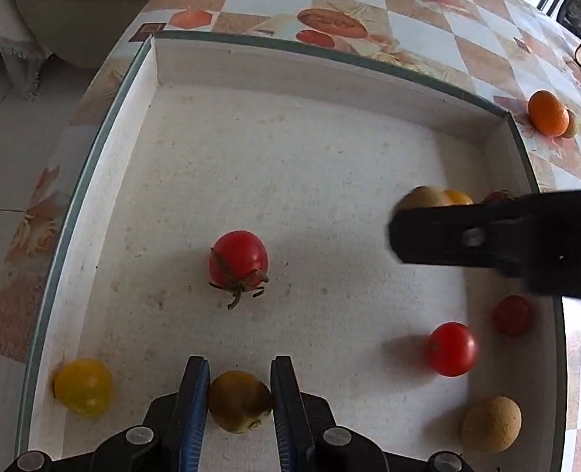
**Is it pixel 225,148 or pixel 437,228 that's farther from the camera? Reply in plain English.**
I'd go with pixel 225,148.

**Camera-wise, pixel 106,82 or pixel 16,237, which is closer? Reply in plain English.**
Should be pixel 16,237.

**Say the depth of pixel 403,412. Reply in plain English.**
About 5.1 inches from the camera.

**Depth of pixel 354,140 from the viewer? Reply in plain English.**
Around 7.4 inches.

